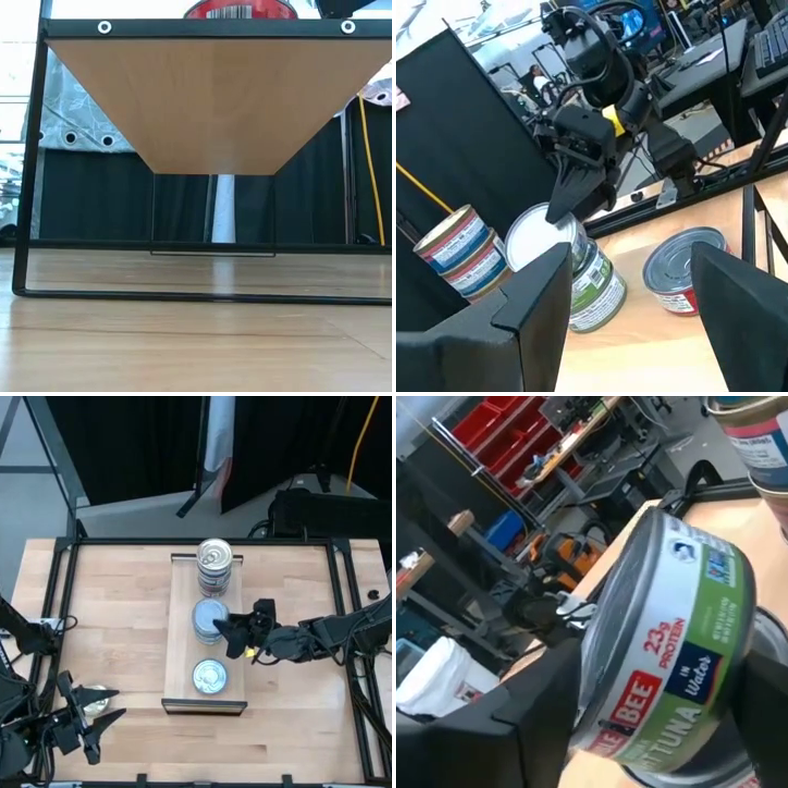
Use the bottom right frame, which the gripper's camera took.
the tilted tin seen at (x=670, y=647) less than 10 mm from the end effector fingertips no
